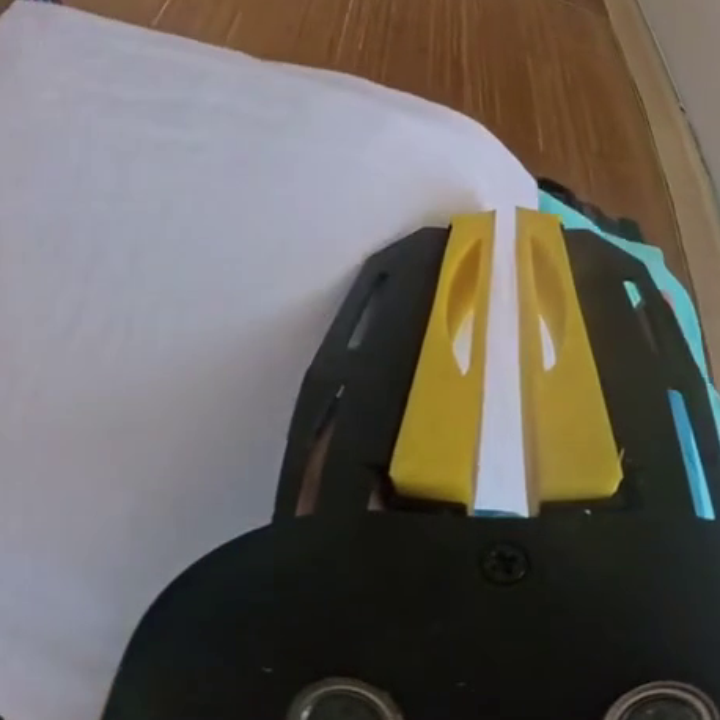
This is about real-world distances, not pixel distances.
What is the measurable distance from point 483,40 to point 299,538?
89.8cm

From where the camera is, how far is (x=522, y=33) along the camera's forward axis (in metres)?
0.697

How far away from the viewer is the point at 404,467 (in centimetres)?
7.1

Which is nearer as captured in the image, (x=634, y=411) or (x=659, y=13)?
(x=634, y=411)

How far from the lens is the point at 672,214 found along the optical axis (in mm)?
724

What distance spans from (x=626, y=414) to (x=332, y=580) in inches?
2.03

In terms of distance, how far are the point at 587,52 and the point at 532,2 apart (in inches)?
7.22

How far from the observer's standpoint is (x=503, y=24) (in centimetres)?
69.0

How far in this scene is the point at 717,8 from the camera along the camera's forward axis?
585mm

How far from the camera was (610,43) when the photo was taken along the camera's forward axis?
30.38 inches

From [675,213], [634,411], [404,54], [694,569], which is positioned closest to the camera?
[694,569]

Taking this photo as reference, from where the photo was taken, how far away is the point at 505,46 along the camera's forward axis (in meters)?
0.677

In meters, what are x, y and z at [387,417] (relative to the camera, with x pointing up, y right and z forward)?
(-0.010, 0.004, 0.076)

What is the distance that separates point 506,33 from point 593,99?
0.788 ft

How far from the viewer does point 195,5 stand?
53.3 centimetres

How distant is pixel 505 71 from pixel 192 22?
563 millimetres

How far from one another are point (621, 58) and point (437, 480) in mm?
1195

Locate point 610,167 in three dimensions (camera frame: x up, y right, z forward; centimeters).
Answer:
(36.2, 48.0, 69.8)

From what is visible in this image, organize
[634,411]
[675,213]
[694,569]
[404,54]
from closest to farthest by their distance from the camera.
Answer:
[694,569]
[634,411]
[404,54]
[675,213]

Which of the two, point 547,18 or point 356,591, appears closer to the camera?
point 356,591

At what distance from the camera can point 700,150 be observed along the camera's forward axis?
73.0cm

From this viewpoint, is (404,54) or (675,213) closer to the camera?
(404,54)

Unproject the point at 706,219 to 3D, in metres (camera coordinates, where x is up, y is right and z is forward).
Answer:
(0.275, 0.756, 0.728)
